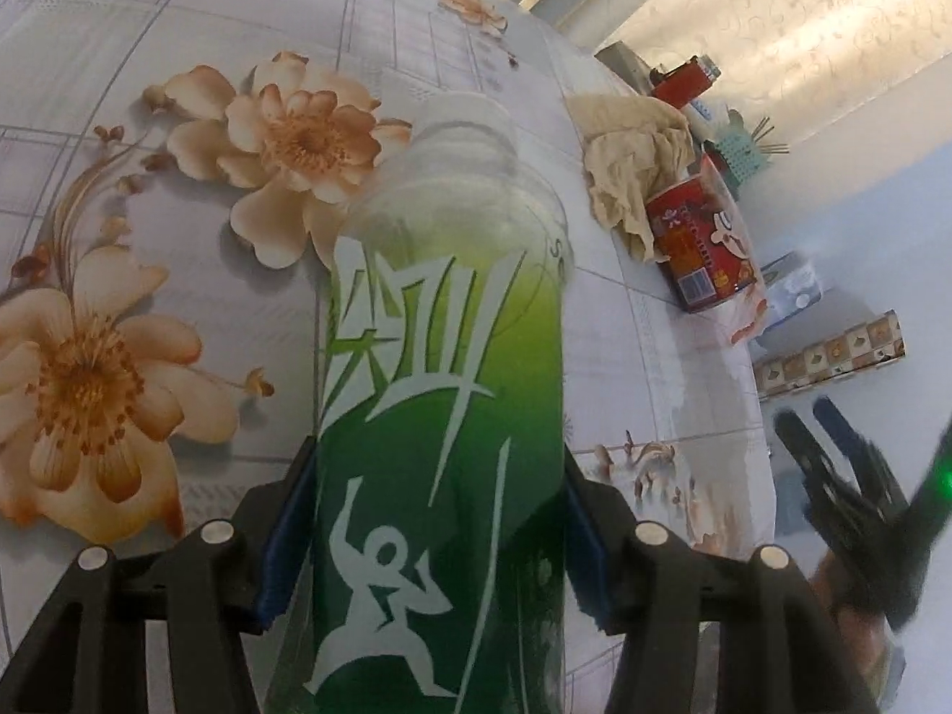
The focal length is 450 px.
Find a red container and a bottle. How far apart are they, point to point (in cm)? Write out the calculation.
Red container: at (693, 230), depth ~ 27.2 cm
Bottle: at (420, 670), depth ~ 6.4 cm
Difference in the image plane ~ 23.8 cm
Depth difference = 27.2 - 6.4 = 20.8 cm
Distance = sqrt(difference in the image plane**2 + depth difference**2) = sqrt(23.8**2 + 20.8**2) = 31.6 cm
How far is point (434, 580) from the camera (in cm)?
7.4
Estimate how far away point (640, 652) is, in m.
0.047
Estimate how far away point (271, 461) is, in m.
0.123
